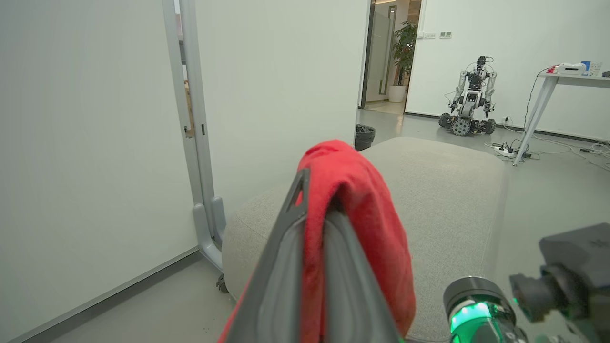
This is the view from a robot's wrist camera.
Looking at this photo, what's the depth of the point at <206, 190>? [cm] Roughly 78.7 centimetres
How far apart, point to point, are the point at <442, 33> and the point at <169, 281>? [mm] Roughly 3986 millimetres
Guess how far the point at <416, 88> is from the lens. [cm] Roughly 359.3 centimetres
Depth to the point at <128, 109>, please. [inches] Roughly 22.3 inches
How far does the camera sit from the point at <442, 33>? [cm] Roughly 314.4 centimetres
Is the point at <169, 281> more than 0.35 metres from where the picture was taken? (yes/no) Yes
